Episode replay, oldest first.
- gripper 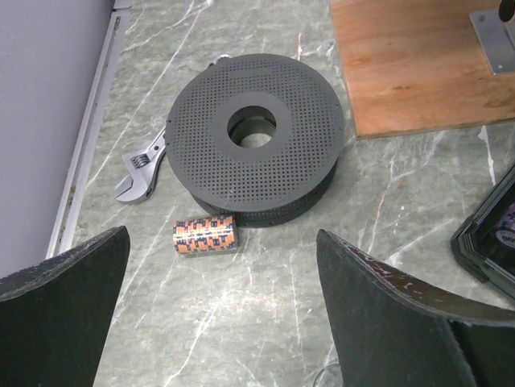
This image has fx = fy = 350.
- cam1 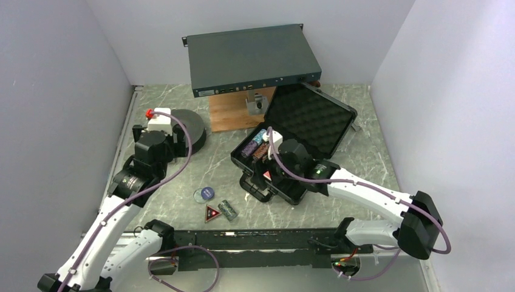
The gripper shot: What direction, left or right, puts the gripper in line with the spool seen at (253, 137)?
Confirmed: right.
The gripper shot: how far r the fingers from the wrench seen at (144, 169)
Looks like 326 millimeters.
